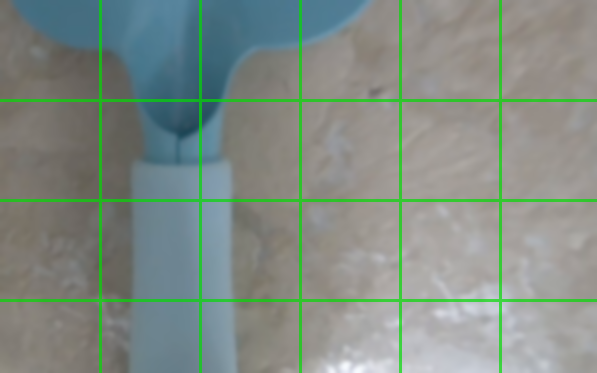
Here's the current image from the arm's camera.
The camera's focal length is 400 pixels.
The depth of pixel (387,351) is 0.09 m.
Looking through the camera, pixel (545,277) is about 0.09 m away.
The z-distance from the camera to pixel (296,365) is 0.09 m.
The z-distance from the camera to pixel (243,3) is 0.07 m.
